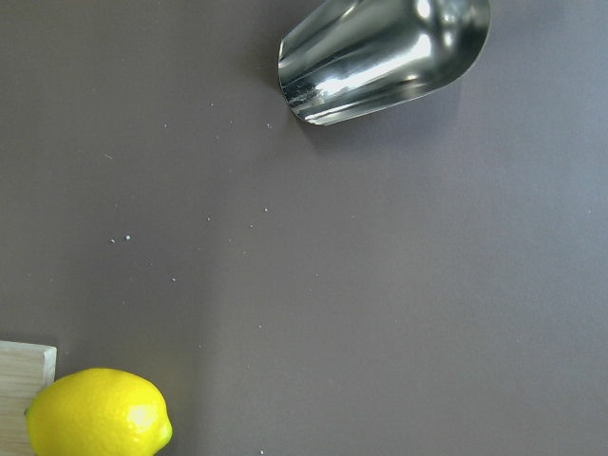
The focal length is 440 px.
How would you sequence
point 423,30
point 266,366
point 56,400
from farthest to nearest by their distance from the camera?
point 266,366 → point 423,30 → point 56,400

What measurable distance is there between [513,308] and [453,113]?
15.8 cm

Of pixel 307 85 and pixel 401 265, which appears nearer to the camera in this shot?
pixel 307 85

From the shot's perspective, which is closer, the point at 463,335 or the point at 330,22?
the point at 330,22

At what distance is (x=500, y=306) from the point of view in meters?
0.342

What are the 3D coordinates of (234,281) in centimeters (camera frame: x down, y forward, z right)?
(4.1, 32.9, -5.3)

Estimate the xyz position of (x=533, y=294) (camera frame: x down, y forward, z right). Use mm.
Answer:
(53, 343, 178)

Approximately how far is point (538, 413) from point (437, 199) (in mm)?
187

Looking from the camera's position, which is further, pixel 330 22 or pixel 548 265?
pixel 548 265

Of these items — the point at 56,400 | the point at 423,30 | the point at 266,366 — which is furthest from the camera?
the point at 266,366

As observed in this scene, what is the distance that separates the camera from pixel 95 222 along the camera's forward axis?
0.323 metres

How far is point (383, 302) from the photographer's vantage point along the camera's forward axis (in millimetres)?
336

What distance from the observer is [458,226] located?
339mm

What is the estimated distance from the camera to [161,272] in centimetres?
32.6

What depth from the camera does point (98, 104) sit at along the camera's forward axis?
32.2 cm

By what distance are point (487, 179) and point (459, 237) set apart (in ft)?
0.164

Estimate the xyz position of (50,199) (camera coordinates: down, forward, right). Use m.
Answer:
(-0.020, 0.320, -0.186)

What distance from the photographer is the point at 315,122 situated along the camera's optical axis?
324 mm

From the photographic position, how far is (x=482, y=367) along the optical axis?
34.1 cm

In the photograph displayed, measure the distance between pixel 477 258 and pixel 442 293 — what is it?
0.125 ft

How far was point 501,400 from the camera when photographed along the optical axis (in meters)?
0.343

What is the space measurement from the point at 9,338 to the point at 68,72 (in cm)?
19.9

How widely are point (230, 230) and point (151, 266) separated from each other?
0.064 m
